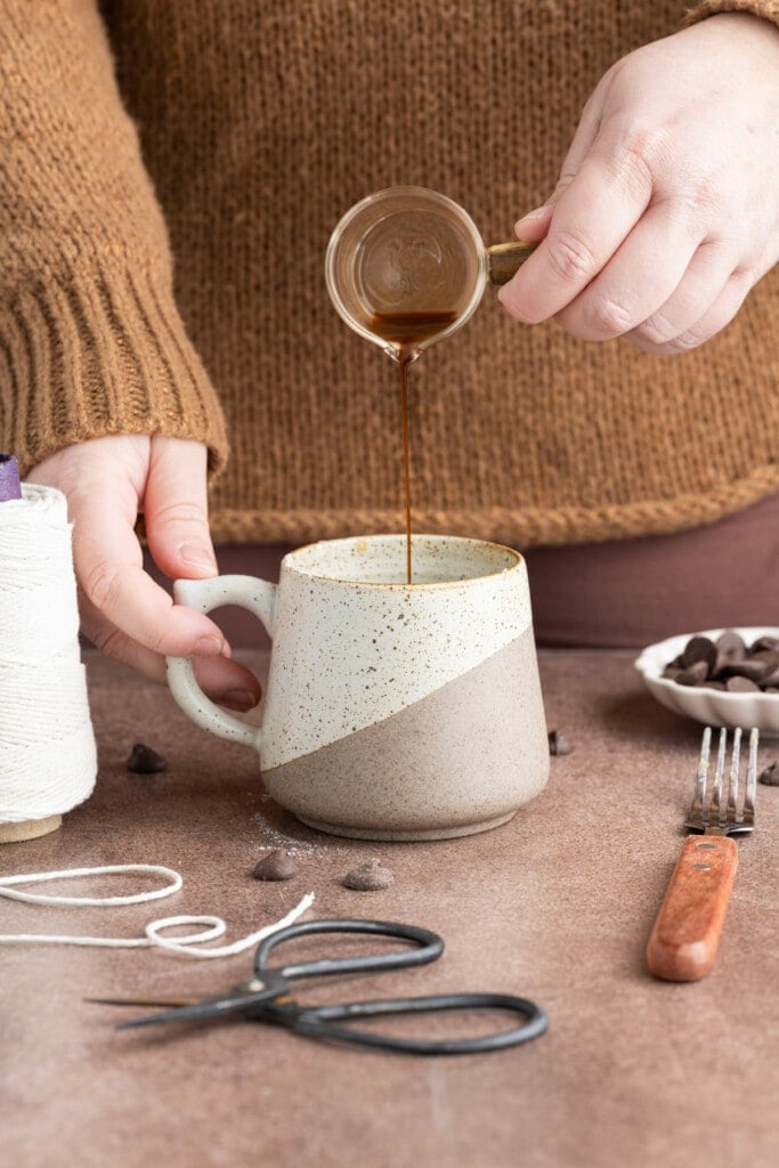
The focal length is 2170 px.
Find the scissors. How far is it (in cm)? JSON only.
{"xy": [329, 1018], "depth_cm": 67.6}
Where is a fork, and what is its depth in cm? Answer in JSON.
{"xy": [704, 865], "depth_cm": 75.8}
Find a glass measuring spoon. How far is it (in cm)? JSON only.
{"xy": [411, 269], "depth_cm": 89.5}
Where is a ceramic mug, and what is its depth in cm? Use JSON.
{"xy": [389, 686], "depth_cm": 79.0}
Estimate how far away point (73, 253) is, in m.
0.956
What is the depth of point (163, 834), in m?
0.833
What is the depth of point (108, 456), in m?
0.904
